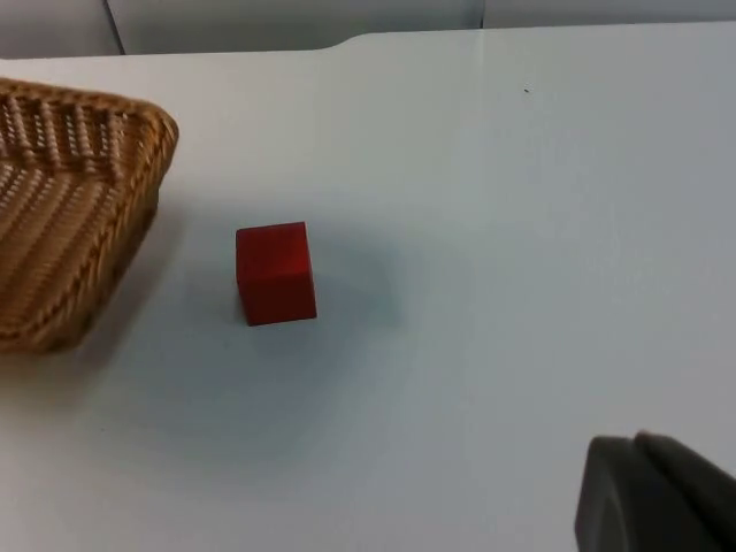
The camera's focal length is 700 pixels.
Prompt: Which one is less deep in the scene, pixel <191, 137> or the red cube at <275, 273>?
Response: I'd say the red cube at <275, 273>.

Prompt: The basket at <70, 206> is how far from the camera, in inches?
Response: The basket at <70, 206> sits about 22.1 in away.

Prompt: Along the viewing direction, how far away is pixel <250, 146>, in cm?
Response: It's 63.5 cm away.

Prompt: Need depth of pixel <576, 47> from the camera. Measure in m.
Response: Looks like 0.725 m.

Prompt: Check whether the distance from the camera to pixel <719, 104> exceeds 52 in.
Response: No

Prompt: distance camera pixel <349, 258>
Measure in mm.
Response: That's 537 mm.

